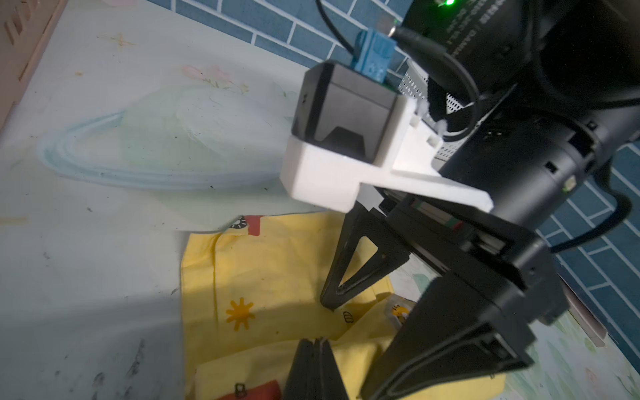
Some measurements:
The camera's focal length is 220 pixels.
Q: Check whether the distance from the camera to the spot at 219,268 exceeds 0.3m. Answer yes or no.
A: No.
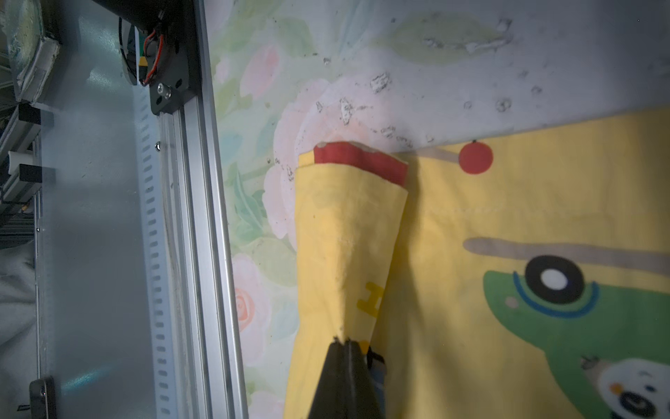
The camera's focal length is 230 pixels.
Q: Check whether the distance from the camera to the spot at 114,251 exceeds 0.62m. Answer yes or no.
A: No.
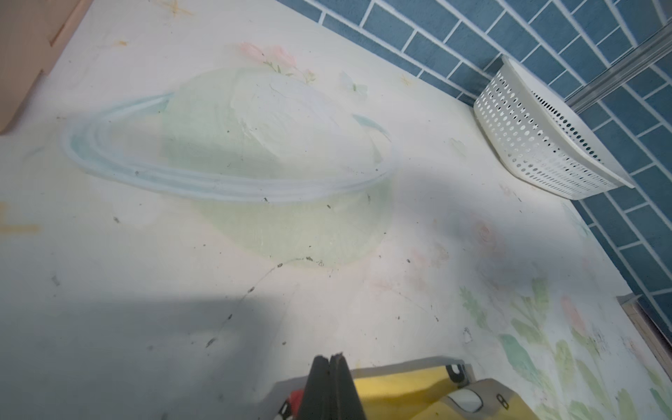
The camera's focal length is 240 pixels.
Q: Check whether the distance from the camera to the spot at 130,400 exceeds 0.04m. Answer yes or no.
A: Yes.
